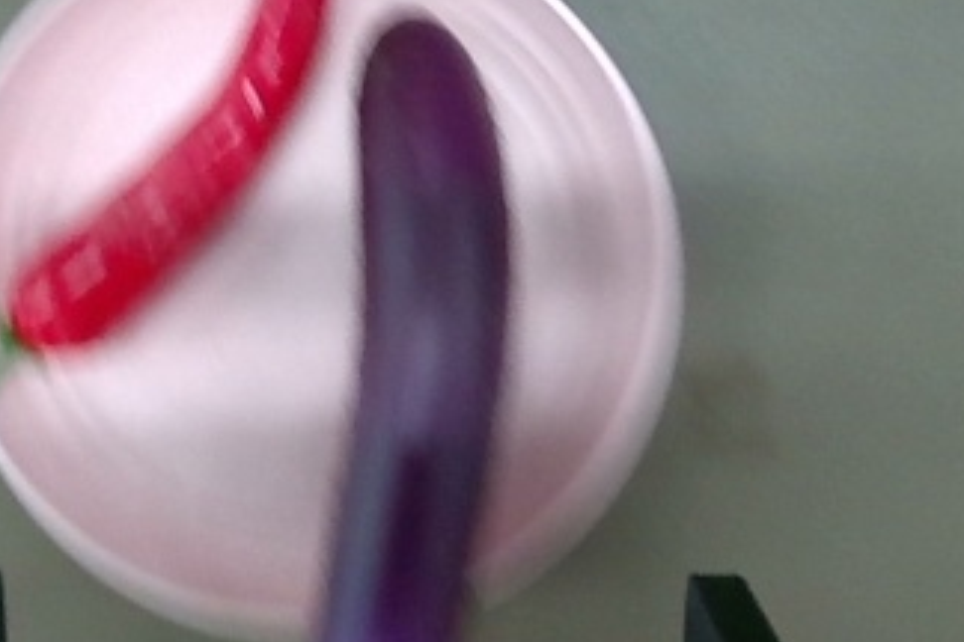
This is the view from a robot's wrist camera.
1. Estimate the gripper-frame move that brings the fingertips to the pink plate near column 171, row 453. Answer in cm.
The gripper should go 6.2 centimetres to the left, 3.6 centimetres down and 16.2 centimetres forward.
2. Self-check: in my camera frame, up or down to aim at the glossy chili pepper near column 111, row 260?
Up, toward the glossy chili pepper near column 111, row 260.
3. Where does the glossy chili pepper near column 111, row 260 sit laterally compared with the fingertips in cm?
Around 7.2 centimetres to the left.
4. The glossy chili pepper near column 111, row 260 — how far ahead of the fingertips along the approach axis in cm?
The glossy chili pepper near column 111, row 260: 14.2 centimetres.
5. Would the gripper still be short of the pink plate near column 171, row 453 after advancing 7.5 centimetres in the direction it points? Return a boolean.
True
